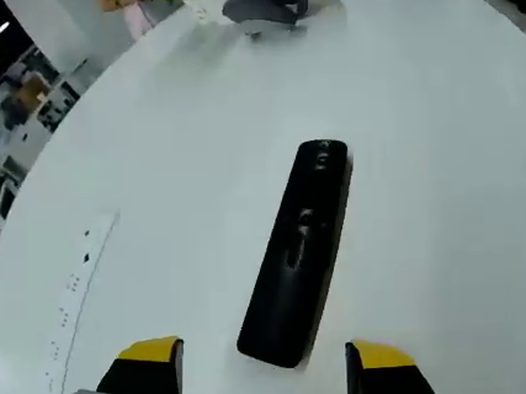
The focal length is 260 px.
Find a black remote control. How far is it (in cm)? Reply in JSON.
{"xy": [277, 325], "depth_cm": 13.7}
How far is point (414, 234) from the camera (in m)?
0.147
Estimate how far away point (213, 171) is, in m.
0.225
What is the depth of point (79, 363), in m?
0.171
